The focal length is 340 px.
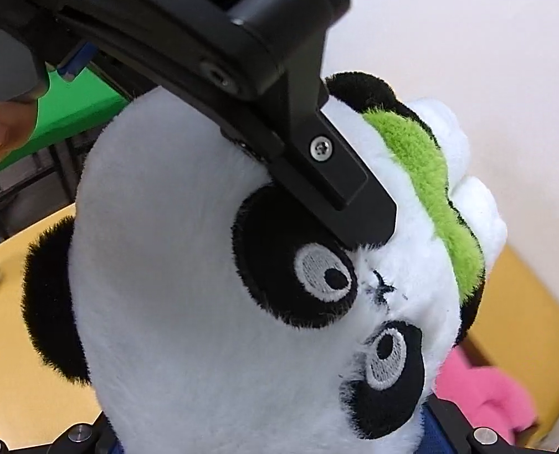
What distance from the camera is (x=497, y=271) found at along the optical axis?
69.1 centimetres

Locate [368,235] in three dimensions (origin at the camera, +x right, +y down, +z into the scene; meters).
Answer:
(0.021, 0.002, 0.079)

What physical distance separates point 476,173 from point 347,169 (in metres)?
0.846

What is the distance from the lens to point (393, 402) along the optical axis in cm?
7.8

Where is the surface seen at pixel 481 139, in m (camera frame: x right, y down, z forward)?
(0.485, -0.226, 0.705)

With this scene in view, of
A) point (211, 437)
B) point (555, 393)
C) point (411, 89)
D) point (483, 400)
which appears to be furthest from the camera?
point (411, 89)

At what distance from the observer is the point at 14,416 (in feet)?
1.144

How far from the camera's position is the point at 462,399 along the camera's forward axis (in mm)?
371

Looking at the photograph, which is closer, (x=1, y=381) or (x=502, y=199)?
(x=1, y=381)

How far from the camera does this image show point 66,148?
3.423 ft

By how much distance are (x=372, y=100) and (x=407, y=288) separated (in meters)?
0.057

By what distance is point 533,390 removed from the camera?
1.605ft

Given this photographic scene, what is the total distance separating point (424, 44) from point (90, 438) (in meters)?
0.915

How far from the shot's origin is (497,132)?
0.664 m

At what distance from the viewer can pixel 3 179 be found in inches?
39.21

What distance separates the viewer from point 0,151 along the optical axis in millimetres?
73

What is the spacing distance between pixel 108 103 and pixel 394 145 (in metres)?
1.048

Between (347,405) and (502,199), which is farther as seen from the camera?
(502,199)

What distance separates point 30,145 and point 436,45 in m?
1.124

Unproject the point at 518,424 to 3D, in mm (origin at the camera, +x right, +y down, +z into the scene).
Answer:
(370, 289, 360)

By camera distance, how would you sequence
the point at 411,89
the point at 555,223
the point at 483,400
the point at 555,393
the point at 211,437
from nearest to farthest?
the point at 211,437 → the point at 483,400 → the point at 555,393 → the point at 555,223 → the point at 411,89

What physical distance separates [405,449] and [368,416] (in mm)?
26

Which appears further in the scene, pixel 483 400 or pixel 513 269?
pixel 513 269
